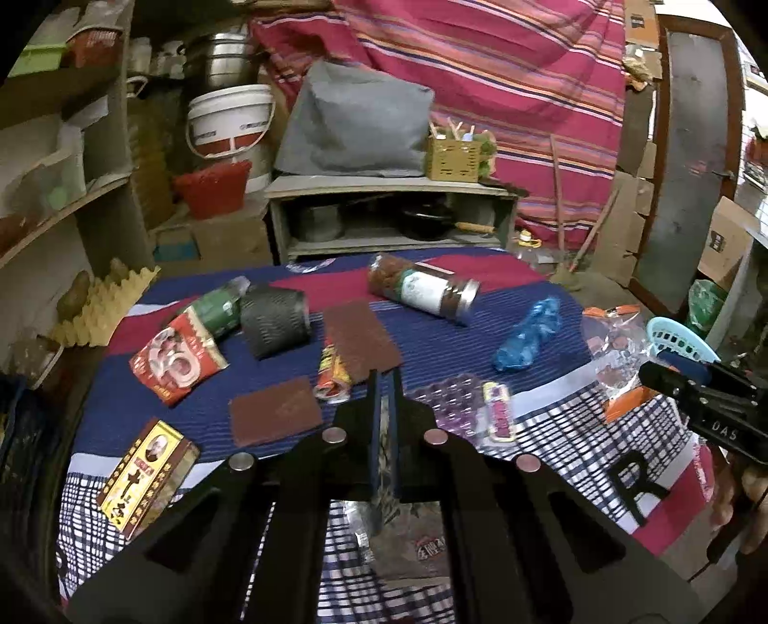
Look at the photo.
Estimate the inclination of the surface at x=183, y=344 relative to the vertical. about 38 degrees
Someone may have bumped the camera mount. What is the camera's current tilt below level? about 37 degrees
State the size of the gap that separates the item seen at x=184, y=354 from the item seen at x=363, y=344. about 12.0 cm
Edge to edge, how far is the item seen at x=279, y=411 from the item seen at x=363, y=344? about 3.5 cm
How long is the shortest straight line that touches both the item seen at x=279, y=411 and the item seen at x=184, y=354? about 5.8 cm
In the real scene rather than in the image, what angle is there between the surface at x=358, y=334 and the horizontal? about 7 degrees
